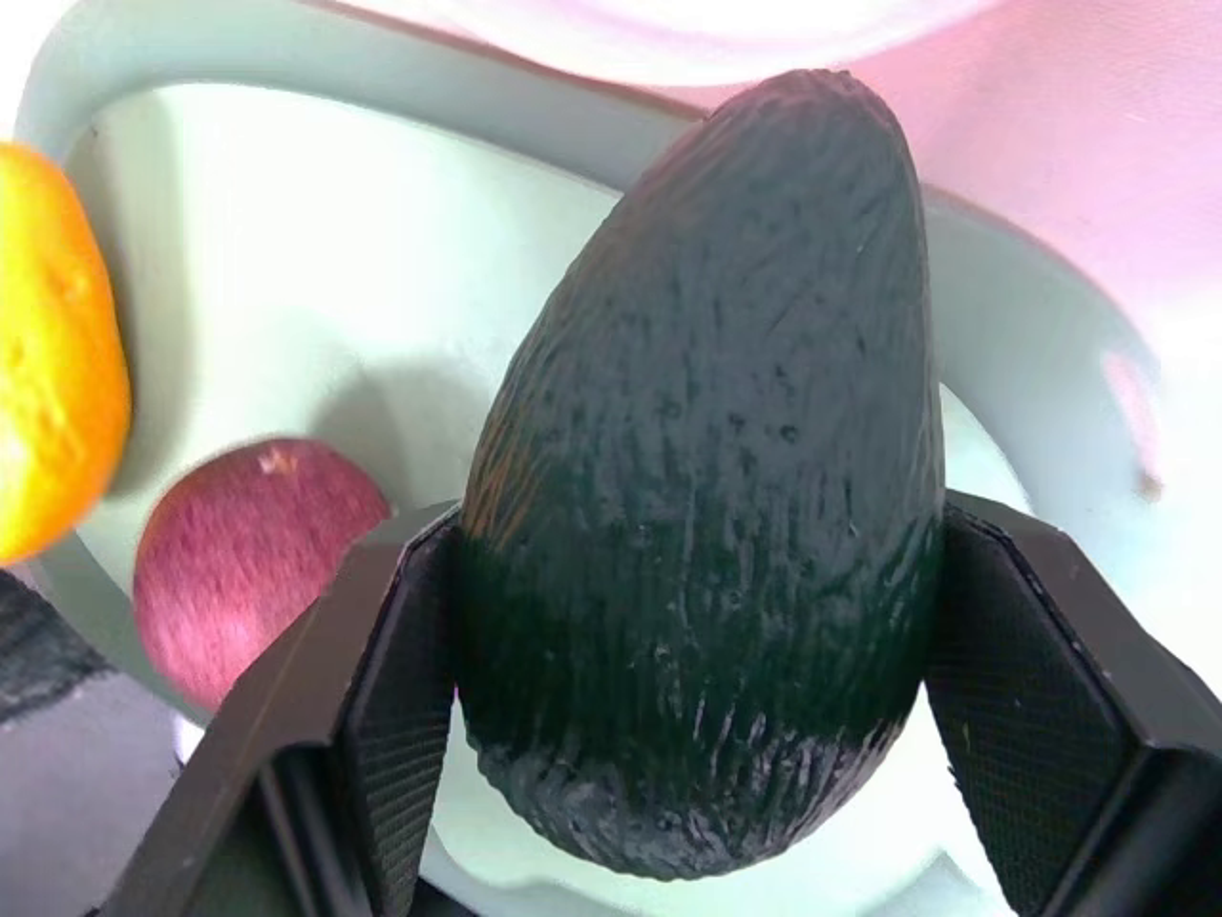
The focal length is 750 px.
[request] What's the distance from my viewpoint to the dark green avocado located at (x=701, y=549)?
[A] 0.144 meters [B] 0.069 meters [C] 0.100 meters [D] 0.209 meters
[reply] [B] 0.069 meters
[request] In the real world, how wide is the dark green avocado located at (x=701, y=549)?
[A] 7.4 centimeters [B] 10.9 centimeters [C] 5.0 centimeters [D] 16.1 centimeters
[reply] [C] 5.0 centimeters
